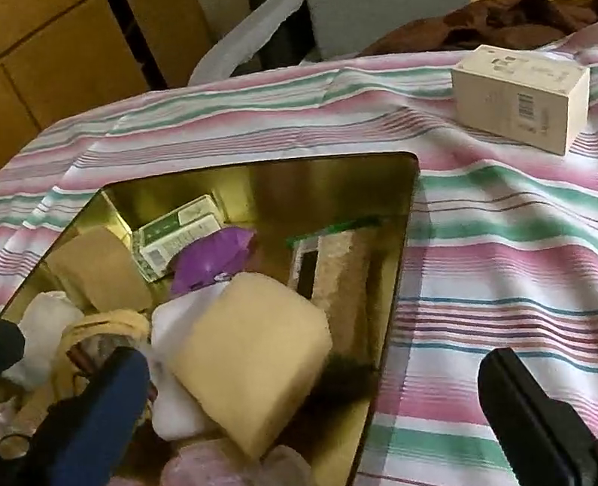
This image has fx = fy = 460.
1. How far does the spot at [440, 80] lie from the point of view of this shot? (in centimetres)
I'd estimate 40.1 centimetres.
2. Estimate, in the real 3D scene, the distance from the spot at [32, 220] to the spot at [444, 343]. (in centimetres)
About 48.1 centimetres apart.
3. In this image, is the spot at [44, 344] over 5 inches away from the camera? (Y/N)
Y.
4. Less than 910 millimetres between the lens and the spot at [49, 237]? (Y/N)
Y.
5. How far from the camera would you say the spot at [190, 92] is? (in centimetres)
The depth is 59.1 centimetres.
